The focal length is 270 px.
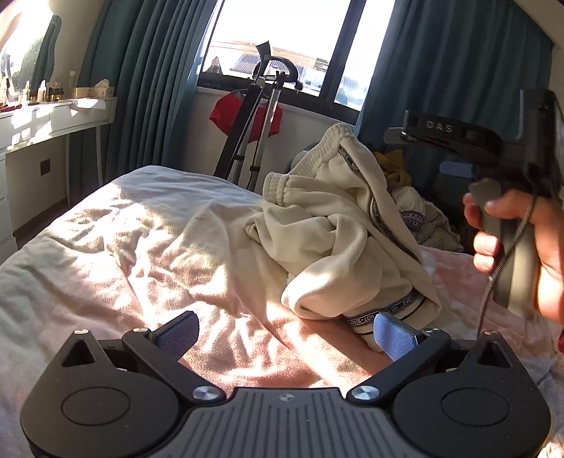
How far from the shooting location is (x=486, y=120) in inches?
51.42

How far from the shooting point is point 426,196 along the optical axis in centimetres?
129.0

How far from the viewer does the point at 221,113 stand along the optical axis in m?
1.25

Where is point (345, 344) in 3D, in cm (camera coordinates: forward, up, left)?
(28.5, -13.2, -7.2)

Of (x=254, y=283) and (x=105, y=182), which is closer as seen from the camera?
(x=254, y=283)

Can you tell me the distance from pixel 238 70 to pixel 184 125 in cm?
47.5

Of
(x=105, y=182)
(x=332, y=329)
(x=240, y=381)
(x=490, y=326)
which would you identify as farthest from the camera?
(x=105, y=182)

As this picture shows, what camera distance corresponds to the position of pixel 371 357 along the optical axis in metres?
0.28

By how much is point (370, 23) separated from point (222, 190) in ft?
5.22

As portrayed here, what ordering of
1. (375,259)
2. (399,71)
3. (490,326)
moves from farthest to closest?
1. (399,71)
2. (490,326)
3. (375,259)

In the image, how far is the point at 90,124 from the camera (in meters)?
1.08

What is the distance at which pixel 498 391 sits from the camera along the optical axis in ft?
0.14

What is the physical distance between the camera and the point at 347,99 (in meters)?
1.53

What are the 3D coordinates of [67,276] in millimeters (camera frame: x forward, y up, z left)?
(231, -48, 241)

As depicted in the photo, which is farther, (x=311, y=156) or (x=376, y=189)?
(x=311, y=156)

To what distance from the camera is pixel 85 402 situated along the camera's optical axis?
0.04 m

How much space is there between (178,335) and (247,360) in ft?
0.49

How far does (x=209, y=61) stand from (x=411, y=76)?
1.18 m

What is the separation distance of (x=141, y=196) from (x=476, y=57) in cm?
195.4

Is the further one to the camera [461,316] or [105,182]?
[105,182]

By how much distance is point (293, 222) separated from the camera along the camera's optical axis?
384 millimetres

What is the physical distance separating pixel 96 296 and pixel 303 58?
1.68 metres

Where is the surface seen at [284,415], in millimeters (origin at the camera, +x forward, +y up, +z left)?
(47, -39, 0)
